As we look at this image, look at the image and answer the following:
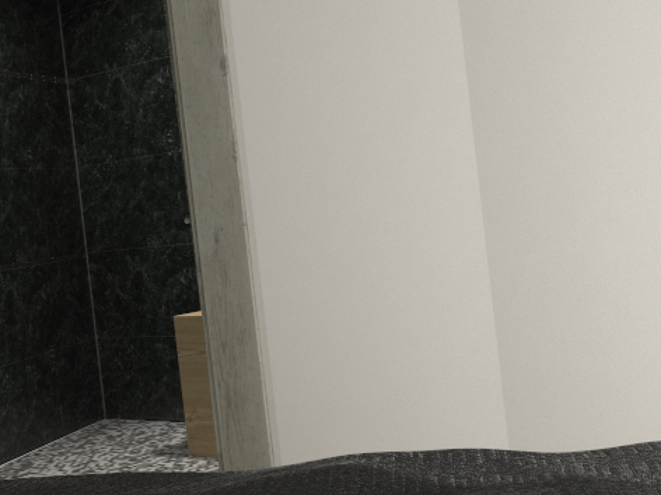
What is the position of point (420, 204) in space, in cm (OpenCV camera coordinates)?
(28, -13, 380)

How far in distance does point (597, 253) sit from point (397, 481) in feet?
5.93

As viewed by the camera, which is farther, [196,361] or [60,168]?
[60,168]

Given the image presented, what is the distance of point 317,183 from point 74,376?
4.19 m

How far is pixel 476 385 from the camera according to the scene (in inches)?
149

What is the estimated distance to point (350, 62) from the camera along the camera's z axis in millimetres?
3832

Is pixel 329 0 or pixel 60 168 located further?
pixel 60 168

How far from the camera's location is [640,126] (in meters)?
3.51

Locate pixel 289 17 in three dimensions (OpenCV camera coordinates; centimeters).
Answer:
(-13, -73, 388)

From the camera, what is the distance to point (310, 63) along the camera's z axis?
12.7 feet

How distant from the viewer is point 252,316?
3.97 m

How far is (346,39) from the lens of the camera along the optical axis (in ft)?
12.6

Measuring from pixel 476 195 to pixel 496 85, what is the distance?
0.34 meters

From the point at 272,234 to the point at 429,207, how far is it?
20.5 inches

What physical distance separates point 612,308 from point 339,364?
884mm

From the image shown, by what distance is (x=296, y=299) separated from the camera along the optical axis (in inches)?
155

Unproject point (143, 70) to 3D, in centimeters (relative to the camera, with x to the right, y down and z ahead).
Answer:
(-112, -107, 738)

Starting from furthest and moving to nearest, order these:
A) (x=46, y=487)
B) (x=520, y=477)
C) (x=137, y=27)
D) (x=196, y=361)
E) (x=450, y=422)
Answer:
(x=137, y=27) > (x=196, y=361) > (x=450, y=422) > (x=46, y=487) > (x=520, y=477)

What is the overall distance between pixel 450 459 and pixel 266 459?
6.52ft

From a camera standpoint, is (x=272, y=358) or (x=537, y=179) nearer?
(x=537, y=179)

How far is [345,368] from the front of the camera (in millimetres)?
3907

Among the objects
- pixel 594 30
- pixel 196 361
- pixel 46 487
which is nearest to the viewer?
pixel 46 487

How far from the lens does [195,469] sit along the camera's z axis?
240 inches
